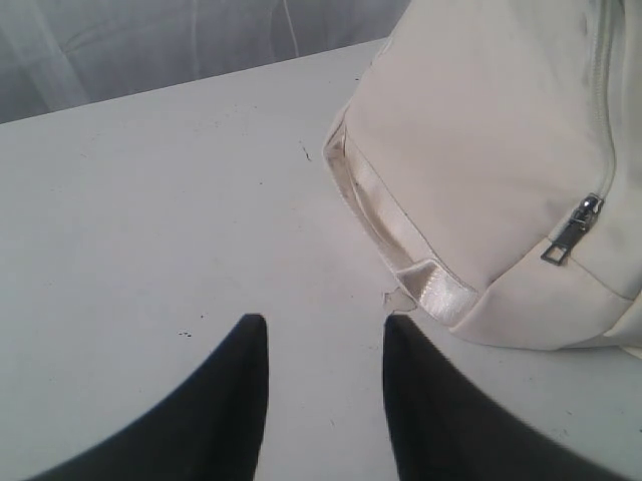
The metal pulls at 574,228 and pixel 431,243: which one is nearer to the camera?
The closer one is the metal pulls at 574,228.
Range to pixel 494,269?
About 26.5 centimeters.
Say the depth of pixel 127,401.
28.3 centimeters.
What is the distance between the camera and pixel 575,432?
Estimated at 23.6 centimeters.
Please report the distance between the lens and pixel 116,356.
Maybe 31.1 centimeters.
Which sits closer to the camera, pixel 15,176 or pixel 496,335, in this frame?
Pixel 496,335.
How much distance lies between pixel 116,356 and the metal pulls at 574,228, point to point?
I'd say 27.3 centimeters.
